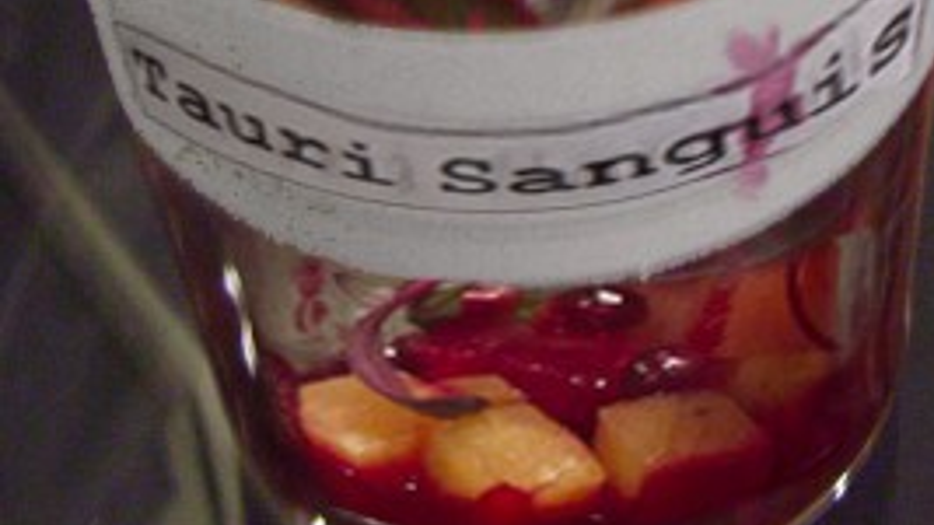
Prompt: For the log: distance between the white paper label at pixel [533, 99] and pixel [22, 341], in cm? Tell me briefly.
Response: My estimate is 8.3 cm.

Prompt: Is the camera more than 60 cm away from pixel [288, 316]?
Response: no

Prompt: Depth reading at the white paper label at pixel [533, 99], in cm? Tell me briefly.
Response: The white paper label at pixel [533, 99] sits about 26.1 cm away.

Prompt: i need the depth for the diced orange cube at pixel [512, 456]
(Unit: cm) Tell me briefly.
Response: About 28.9 cm.

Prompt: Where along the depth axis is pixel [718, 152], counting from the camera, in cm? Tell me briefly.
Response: 27.1 cm, roughly.

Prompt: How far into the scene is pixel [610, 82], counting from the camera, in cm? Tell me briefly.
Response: Around 26.1 cm.

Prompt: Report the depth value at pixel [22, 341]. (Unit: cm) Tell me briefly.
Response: I'd estimate 32.3 cm.

